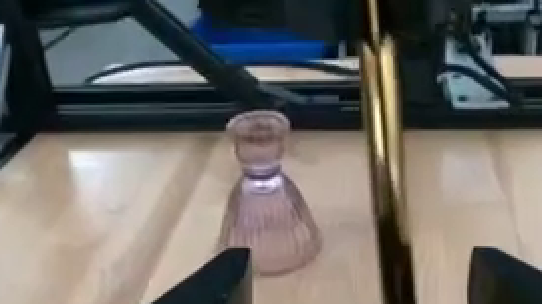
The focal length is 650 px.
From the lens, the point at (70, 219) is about 48.4 centimeters away.
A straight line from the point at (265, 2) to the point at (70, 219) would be 37.6 centimeters long.
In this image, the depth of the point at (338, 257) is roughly 41.6 centimeters.
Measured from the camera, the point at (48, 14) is 17.8 centimeters away.
